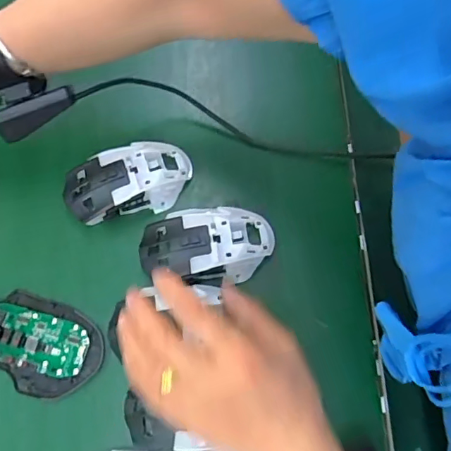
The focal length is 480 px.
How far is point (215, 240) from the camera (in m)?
0.399
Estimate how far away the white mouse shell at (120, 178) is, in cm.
43.3
